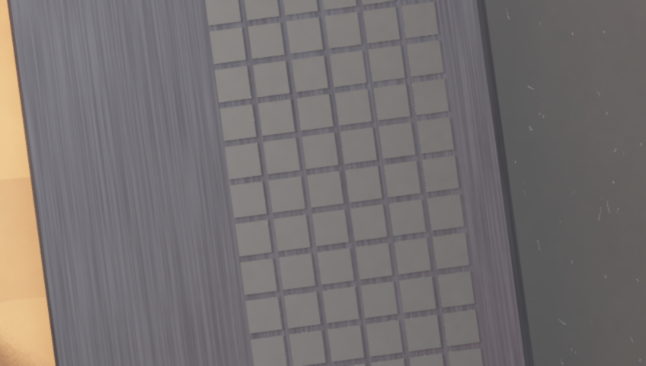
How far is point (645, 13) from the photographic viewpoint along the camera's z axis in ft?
3.410

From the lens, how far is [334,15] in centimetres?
117.2

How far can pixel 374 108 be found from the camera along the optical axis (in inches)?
46.16

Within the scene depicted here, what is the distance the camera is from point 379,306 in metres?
1.171

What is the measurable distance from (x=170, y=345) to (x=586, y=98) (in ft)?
0.793

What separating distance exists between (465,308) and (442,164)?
0.234 ft

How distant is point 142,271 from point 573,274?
0.695ft

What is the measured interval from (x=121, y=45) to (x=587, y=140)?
23.8 centimetres

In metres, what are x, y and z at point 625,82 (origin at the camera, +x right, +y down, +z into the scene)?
(0.134, -0.044, 1.060)

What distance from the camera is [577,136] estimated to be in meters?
1.102

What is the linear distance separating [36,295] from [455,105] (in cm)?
22.7

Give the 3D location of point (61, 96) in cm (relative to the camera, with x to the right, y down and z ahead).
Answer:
(-12.8, -4.2, 117.2)

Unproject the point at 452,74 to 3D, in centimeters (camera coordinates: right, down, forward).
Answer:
(6.4, -5.3, 117.3)

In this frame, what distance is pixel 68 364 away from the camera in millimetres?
1171

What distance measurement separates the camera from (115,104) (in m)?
1.172

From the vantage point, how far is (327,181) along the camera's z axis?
1.171 meters

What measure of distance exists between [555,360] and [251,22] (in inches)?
8.71

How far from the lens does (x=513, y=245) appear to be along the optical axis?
3.834 ft
